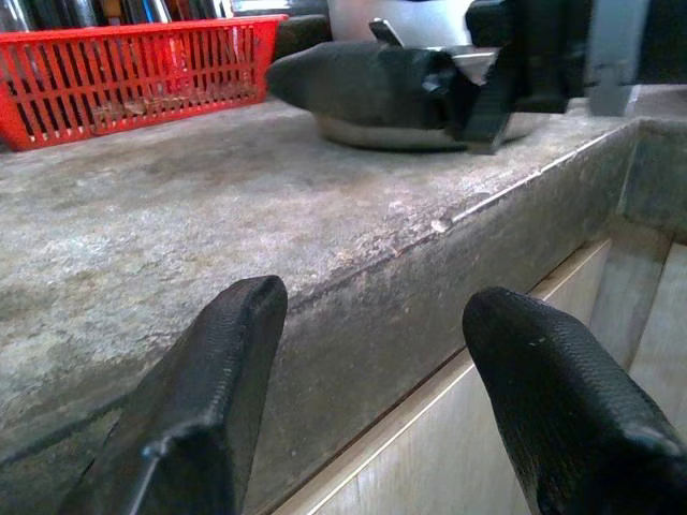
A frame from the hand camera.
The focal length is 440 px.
distance from camera to pixel <82, 38> (centimetres): 34
pixel <652, 235> z-depth (centimetres): 32
pixel <68, 309>–pixel <31, 90> distance (centimetres): 30
depth to pixel <60, 466> (centimetres): 10
depth margin pixel <657, 241> over pixel <68, 309> (centimetres): 19
distance camera to pixel <31, 90> (centimetres): 34
d(pixel <82, 38>, pixel <657, 241>) (centimetres): 47
depth reading for pixel <186, 250> (centimetres): 17
